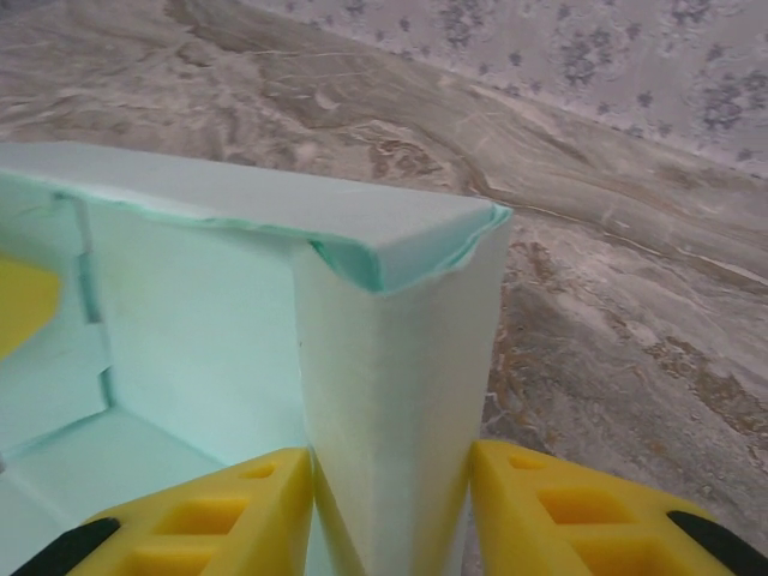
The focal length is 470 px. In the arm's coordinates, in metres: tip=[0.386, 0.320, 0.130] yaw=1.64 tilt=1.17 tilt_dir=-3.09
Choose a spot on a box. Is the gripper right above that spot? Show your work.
Box: pixel (216, 324)
Going straight down, the gripper lands at: (390, 465)
Error right in the picture ≈ -0.048 m
Error up in the picture ≈ 0.046 m
Picture right, in the arm's axes = (cos(yaw), sin(yaw)) = (cos(1.64), sin(1.64)) = (-0.069, 0.998)
Picture up, in the arm's axes = (-sin(yaw), cos(yaw)) = (-0.998, -0.069)
Move = error right * picture right + error up * picture up = -0.048 * (-0.069, 0.998) + 0.046 * (-0.998, -0.069) = (-0.043, -0.051) m
Goal = tip + move = (0.386, 0.320) + (-0.043, -0.051) = (0.343, 0.269) m
Distance to move = sqrt((-0.043)^2 + (-0.051)^2) = 0.067 m
Lined up (within 0.02 m)? 0.067 >= 0.02, so no
